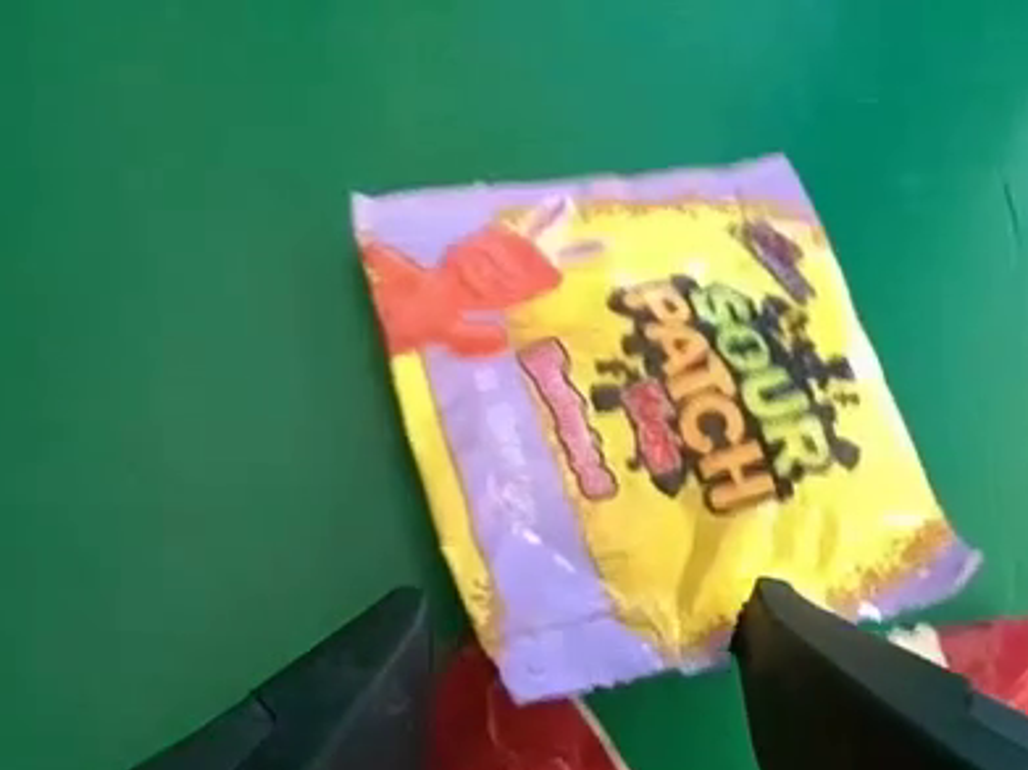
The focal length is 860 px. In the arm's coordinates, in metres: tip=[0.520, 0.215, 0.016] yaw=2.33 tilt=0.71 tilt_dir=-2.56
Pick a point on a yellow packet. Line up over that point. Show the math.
Yellow packet: at (671, 419)
Where the gripper would land: (598, 619)
Gap right in the image ~ 0.011 m
Gap up in the image ~ 0.029 m
Image right, in the arm's axes = (cos(yaw), sin(yaw)) = (cos(2.33), sin(2.33)) = (-0.688, 0.725)
Image up, in the arm's axes = (-sin(yaw), cos(yaw)) = (-0.725, -0.688)
Move = gap right * image right + gap up * image up = 0.011 * (-0.688, 0.725) + 0.029 * (-0.725, -0.688) = (-0.029, -0.012) m
New position = tip + move = (0.520, 0.215) + (-0.029, -0.012) = (0.491, 0.203) m
Length of the move = sqrt((-0.029)**2 + (-0.012)**2) = 0.031 m
Lined up before the move (within 0.02 m)? 0.031 >= 0.02, so no
